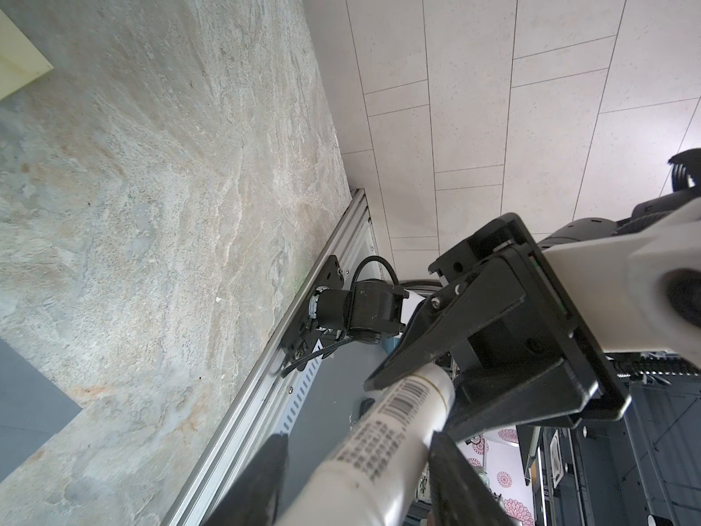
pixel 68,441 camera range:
20.3cm
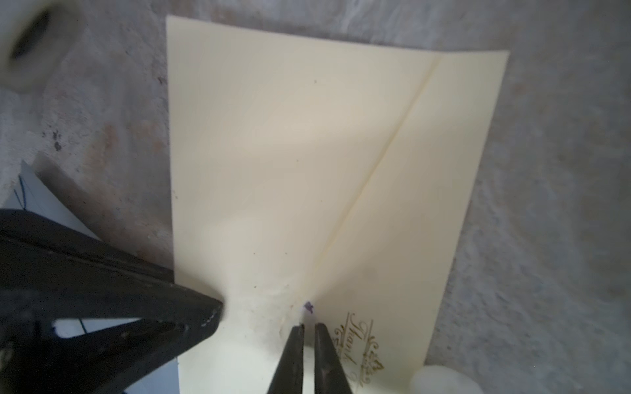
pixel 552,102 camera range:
6.6cm
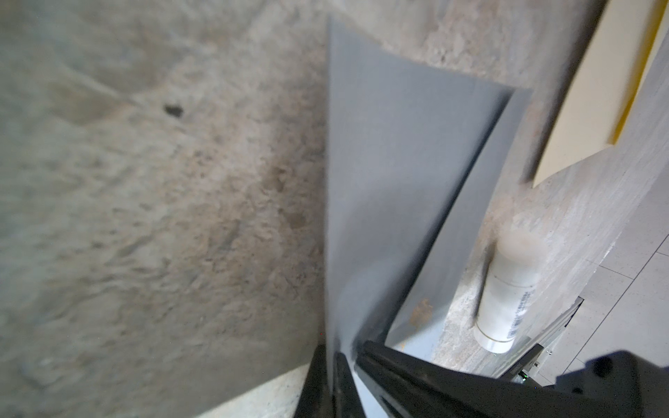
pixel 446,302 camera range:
13.9cm
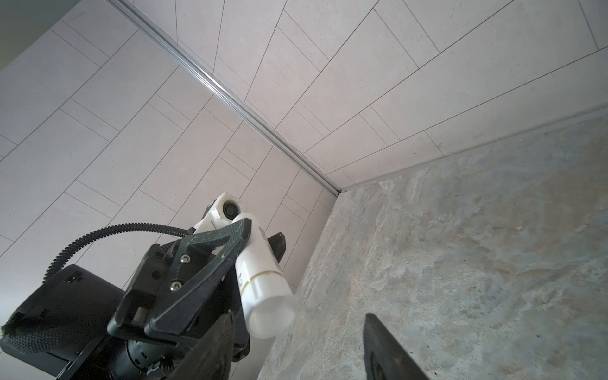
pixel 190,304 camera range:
13.3cm
